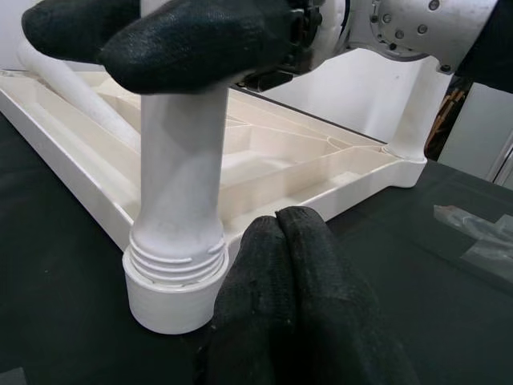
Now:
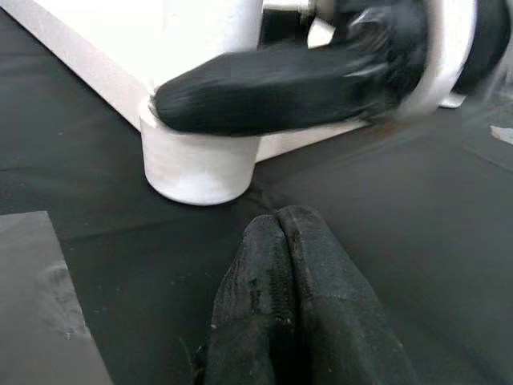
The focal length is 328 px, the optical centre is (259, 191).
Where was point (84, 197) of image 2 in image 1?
[53, 335]
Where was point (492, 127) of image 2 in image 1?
[435, 206]
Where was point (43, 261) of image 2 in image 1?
out of view
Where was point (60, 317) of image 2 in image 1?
out of view
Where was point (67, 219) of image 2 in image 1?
[35, 362]
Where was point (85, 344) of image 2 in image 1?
out of view
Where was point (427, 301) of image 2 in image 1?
out of view
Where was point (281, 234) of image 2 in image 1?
on the gripper
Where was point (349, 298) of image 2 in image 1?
on the gripper
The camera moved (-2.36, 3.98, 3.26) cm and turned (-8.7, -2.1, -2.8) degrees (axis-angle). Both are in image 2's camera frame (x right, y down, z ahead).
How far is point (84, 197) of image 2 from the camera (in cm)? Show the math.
In image 1: (53, 335)
Lens distortion: small
Corrected for the turn = (53, 335) rotated by (8.7, 2.1, 2.8) degrees = (74, 268)
Parallax in y = 268 − 197 = 71 px
Pixels from centre = 268 − 191 = 77 px
Depth = (focal length × move down − pixels from centre × move ahead) ÷ parallax = (328 × 3.98 − 77 × 3.26) ÷ 71 = (1305.44 − 251.02) ÷ 71 = 1054.42 ÷ 71 = 14.9 cm
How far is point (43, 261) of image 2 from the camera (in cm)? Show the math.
In image 1: out of view, so can't triangulate
Depth ≈ 11.9 cm
